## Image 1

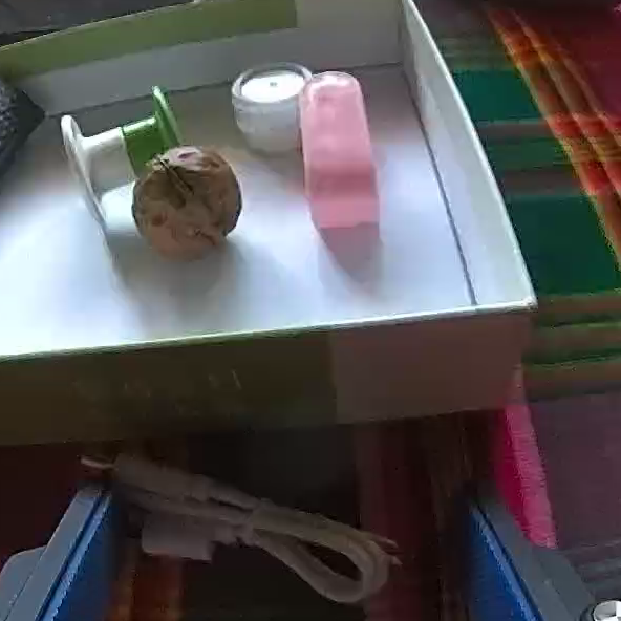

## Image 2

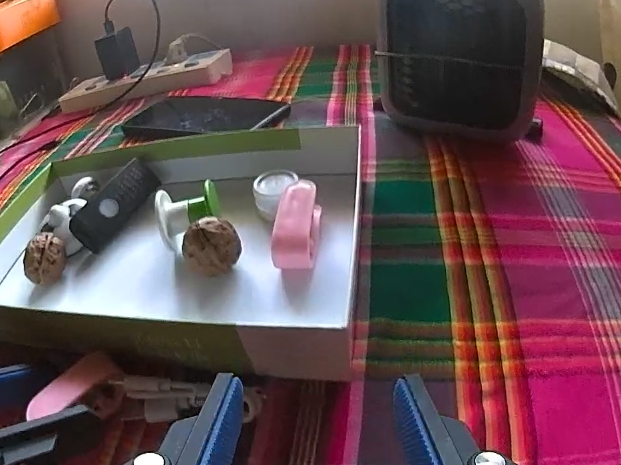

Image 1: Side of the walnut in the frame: left.
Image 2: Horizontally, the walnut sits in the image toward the left.
